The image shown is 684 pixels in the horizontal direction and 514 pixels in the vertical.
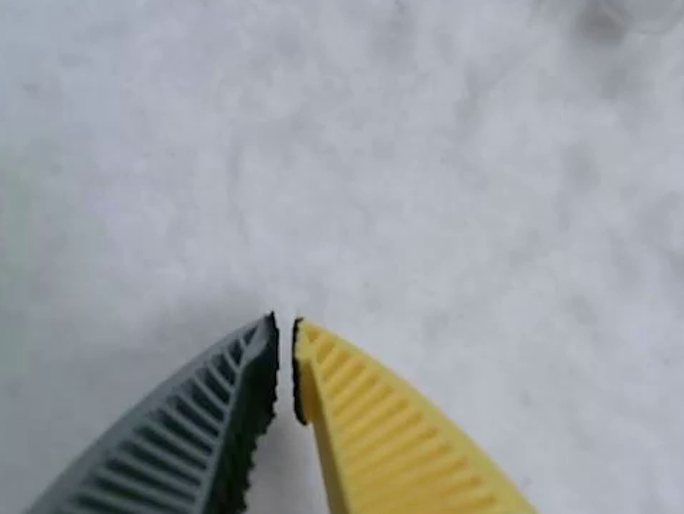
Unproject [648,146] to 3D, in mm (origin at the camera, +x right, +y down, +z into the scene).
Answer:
(67, -24, 142)

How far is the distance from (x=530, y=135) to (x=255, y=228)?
0.220 feet

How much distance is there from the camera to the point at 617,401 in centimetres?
13.7

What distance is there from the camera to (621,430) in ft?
0.448

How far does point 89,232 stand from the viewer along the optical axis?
0.160 meters

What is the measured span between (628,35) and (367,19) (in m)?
0.060

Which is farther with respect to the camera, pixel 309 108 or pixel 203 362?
pixel 309 108

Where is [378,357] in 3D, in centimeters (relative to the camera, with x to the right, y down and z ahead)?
(0.8, 2.3, 14.6)

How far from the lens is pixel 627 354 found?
138 mm

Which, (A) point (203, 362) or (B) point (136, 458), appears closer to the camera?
(B) point (136, 458)

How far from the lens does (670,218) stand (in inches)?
5.51

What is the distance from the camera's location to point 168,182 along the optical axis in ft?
0.520

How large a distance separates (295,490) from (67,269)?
7.7 cm

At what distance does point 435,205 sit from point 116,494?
91 millimetres

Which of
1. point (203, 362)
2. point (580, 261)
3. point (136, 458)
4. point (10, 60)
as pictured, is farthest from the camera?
point (10, 60)

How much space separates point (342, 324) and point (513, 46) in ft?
0.247

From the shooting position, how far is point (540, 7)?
0.490 feet

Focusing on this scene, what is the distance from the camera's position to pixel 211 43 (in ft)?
0.528

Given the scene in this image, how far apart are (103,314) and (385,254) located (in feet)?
0.231

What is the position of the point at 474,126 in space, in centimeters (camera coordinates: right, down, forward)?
(3.0, -3.0, 14.9)

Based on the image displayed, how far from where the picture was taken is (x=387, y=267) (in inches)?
5.82

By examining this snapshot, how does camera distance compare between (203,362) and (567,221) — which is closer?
(203,362)

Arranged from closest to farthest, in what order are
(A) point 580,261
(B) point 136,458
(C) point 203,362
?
(B) point 136,458
(C) point 203,362
(A) point 580,261
